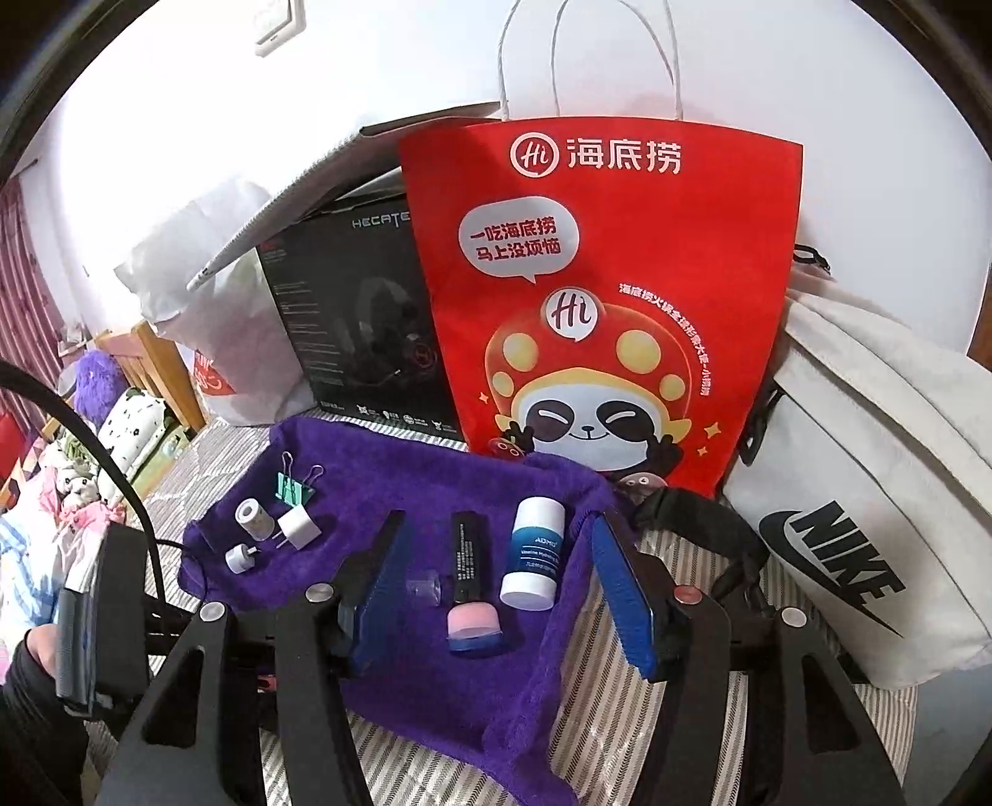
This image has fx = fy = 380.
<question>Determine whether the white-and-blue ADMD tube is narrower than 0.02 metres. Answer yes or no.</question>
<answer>No</answer>
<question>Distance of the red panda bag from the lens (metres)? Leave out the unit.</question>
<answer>0.209</answer>
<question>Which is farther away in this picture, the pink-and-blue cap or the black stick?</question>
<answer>black stick</answer>
